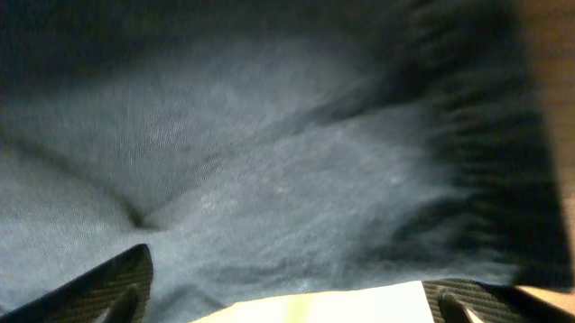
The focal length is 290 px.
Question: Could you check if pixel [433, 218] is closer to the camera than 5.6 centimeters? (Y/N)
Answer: N

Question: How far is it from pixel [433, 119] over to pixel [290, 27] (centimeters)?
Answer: around 4.1 centimeters

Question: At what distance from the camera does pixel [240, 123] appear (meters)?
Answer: around 0.079 meters

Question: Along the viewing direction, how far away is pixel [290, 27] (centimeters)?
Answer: around 6.1 centimeters

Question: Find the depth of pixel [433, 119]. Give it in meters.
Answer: around 0.072 meters

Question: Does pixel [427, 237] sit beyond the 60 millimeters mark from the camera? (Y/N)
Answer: Y

